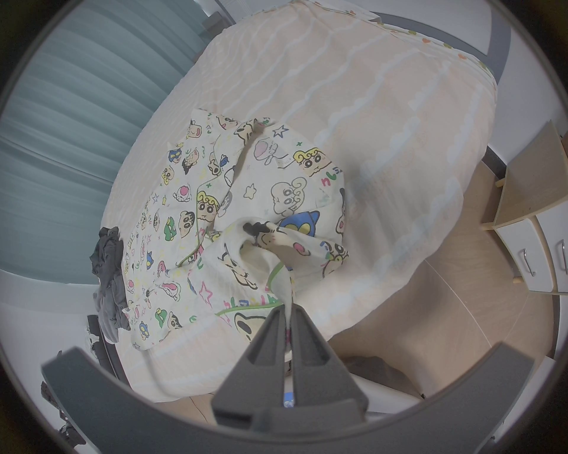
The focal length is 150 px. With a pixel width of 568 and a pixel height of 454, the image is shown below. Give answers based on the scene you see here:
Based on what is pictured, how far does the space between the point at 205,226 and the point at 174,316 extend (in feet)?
0.53

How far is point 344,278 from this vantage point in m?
0.14

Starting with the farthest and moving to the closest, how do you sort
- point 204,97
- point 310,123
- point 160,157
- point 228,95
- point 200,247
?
point 160,157
point 204,97
point 228,95
point 200,247
point 310,123

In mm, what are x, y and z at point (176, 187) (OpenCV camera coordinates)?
(-225, -84, 277)

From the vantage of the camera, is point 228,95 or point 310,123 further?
point 228,95

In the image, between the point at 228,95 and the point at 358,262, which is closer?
the point at 358,262

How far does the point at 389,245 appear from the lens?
0.13m

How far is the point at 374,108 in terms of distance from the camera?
0.489ft

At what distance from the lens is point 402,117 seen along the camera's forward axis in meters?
0.13

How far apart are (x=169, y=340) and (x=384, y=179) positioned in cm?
43.4

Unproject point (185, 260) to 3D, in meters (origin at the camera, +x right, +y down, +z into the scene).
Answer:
(-0.157, 0.054, 0.218)

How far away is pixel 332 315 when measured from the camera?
0.14 metres

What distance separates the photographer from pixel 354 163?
0.15 m

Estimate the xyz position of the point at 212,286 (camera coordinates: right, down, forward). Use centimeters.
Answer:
(-6.6, 5.5, 12.8)

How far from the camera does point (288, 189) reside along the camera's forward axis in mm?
174

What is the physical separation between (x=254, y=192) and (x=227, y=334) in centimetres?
19.4

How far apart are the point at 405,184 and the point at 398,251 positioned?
69mm

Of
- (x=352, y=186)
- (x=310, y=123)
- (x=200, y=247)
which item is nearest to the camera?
(x=352, y=186)

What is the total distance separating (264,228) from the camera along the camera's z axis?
4.33 inches

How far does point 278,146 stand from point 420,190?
178mm

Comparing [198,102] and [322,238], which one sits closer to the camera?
[322,238]

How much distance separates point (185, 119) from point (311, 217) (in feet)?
1.68

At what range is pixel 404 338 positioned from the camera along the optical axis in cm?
36.5
